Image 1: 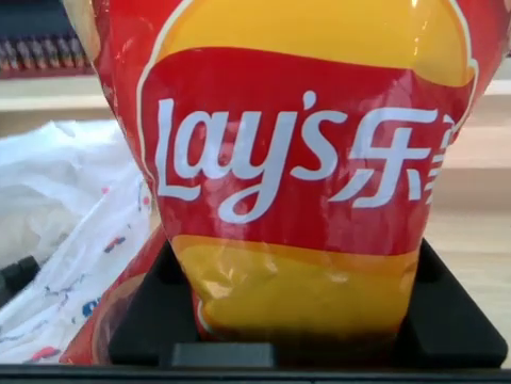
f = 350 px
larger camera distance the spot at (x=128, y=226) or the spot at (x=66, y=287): the spot at (x=128, y=226)
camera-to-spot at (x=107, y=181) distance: 47.4 cm
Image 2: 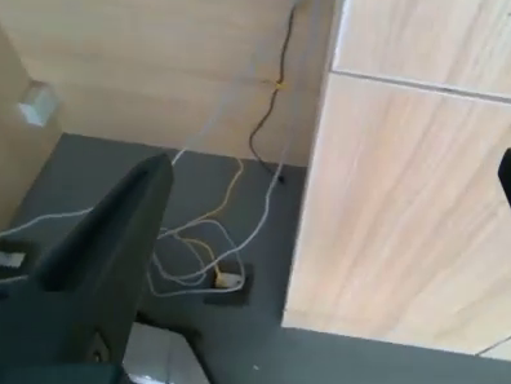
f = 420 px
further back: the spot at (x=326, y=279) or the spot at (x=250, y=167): the spot at (x=250, y=167)
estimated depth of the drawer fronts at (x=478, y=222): 48.8 cm
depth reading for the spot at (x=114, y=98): 120.0 cm
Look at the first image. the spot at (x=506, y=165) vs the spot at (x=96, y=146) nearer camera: the spot at (x=96, y=146)
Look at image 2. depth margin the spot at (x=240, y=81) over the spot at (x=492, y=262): 48.3 cm
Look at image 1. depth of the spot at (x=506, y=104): 52.3 cm
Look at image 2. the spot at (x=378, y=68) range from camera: 32.4 cm
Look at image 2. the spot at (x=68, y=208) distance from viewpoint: 124.5 cm
